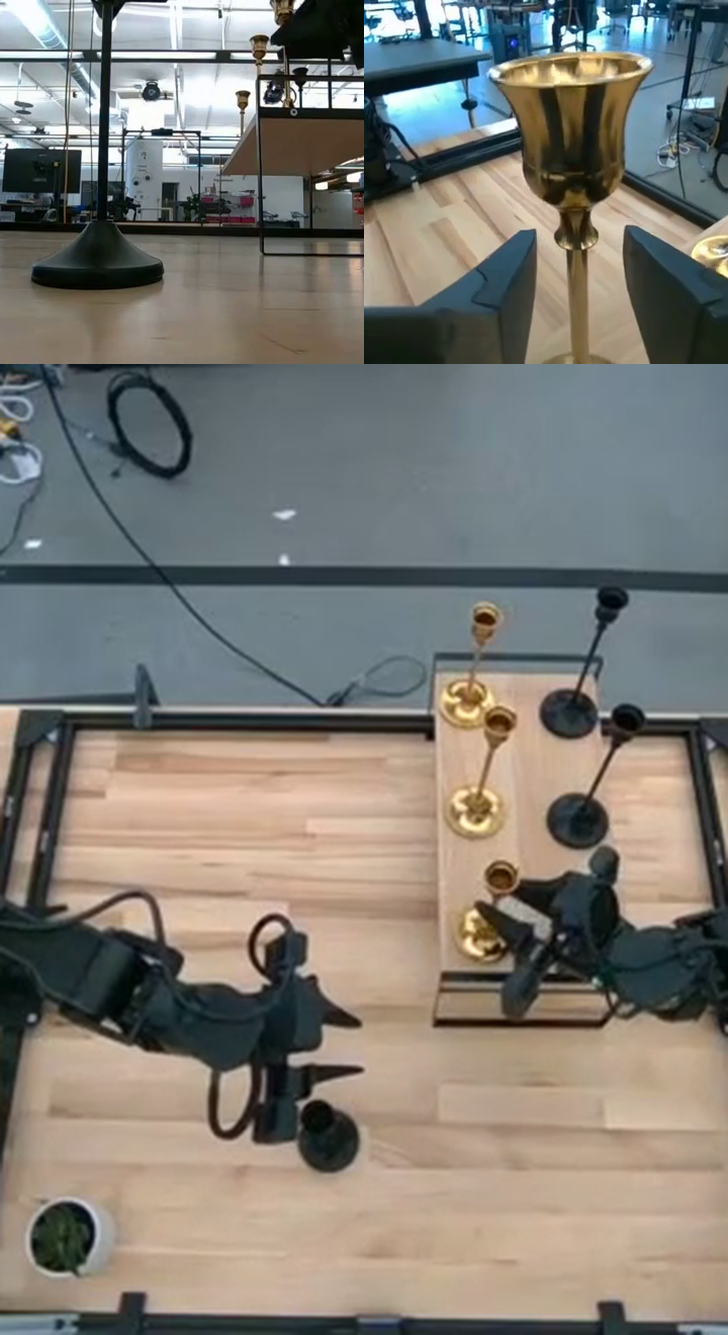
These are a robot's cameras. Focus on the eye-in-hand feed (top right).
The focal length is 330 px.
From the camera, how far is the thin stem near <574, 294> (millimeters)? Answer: 99
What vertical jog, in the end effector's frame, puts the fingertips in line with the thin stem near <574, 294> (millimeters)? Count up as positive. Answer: -11
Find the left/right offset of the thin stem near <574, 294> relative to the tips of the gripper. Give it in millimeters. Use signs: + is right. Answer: -3
